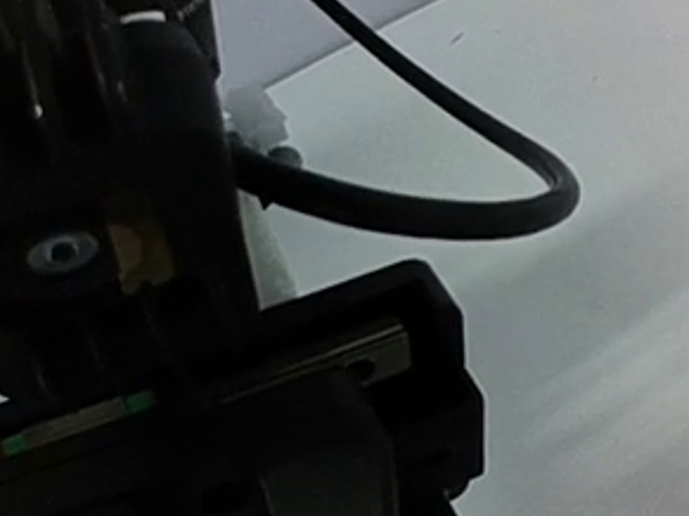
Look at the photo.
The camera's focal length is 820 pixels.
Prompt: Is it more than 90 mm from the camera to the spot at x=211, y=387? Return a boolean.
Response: True

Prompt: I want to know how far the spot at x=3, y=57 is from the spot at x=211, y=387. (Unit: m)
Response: 0.079 m.

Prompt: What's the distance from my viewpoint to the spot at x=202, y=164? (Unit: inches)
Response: 2.9 in.

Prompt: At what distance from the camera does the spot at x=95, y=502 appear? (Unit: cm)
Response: 11.5 cm.

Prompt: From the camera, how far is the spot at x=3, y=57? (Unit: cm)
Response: 6.2 cm.

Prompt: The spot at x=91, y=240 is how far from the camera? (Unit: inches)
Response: 3.1 in.

